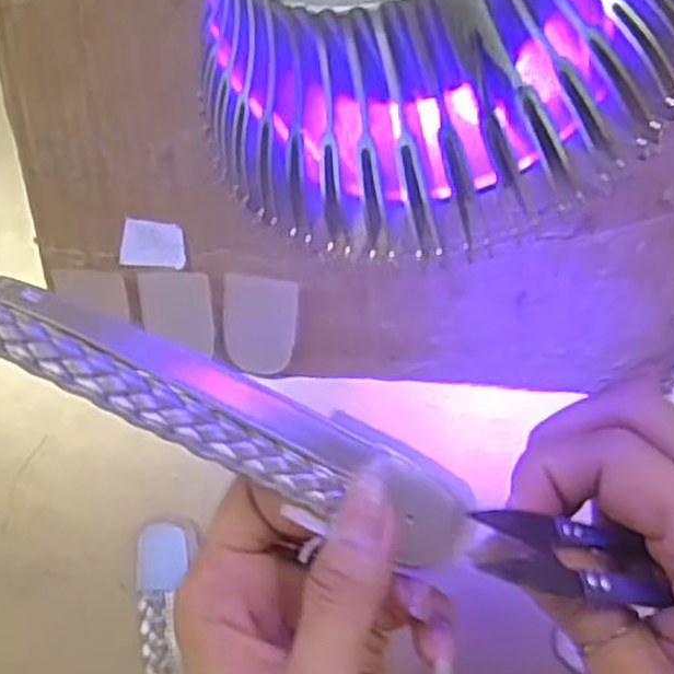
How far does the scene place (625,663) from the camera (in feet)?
0.69

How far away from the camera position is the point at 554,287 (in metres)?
0.36

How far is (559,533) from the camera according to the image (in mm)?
209

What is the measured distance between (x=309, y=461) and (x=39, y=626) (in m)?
0.24

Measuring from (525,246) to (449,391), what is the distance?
0.242 feet

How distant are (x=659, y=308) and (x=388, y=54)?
25.2cm

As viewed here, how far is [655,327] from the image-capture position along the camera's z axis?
351mm

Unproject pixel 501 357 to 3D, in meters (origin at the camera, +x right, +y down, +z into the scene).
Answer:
(0.072, 0.009, 0.371)

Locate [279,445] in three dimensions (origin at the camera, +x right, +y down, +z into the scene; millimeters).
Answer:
(-15, 29, 226)

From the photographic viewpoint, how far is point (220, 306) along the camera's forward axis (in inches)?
14.93

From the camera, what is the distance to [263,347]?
1.257 ft

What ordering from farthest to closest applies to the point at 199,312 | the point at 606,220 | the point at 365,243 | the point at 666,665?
1. the point at 199,312
2. the point at 606,220
3. the point at 666,665
4. the point at 365,243

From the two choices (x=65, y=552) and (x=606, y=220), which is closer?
(x=606, y=220)

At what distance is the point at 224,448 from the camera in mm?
223

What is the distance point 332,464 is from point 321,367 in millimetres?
161

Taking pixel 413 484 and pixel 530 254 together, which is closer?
pixel 413 484

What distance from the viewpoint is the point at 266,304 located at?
0.38 metres

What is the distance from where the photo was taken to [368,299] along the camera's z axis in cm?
37.1

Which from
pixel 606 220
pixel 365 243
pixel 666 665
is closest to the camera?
pixel 365 243

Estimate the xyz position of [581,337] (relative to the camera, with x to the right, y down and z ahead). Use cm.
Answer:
(10.4, 0.0, 35.9)

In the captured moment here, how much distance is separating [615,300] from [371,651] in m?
0.18

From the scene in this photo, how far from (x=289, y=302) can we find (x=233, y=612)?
166mm
